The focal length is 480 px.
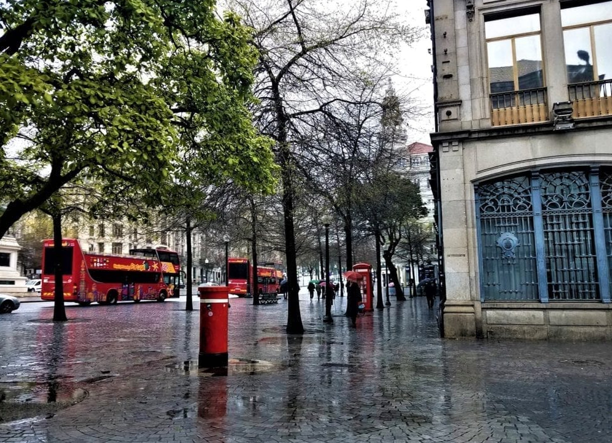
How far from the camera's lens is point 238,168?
864 centimetres

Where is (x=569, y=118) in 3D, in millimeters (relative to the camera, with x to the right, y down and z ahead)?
(6506, -2542, 11862)

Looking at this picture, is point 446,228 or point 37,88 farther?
point 446,228

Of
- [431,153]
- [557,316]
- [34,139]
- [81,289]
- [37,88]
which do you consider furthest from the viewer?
[81,289]

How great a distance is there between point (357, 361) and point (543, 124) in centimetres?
770

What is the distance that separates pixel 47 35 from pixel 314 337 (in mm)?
9611

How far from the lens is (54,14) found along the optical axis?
6.42 metres

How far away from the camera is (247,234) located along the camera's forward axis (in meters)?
34.7

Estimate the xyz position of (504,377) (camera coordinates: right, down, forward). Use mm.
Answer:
(3195, 2515, 7740)

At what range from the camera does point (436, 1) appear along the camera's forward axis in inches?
530

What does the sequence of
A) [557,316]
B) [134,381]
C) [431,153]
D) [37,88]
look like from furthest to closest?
1. [431,153]
2. [557,316]
3. [134,381]
4. [37,88]

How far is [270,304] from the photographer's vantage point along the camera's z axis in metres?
33.4

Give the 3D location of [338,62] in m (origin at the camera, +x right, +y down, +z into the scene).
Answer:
(0.92, -4.49, 13.55)

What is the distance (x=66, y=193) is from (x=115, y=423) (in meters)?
13.1

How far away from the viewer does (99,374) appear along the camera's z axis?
836 centimetres

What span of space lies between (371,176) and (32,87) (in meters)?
11.3

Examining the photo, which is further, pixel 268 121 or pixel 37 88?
pixel 268 121

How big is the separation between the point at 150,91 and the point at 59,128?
1.80 meters

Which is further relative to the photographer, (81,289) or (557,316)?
(81,289)

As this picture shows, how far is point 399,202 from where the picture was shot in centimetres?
2511

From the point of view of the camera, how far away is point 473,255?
494 inches

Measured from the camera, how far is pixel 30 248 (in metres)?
62.2

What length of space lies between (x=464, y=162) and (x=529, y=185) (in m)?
1.74
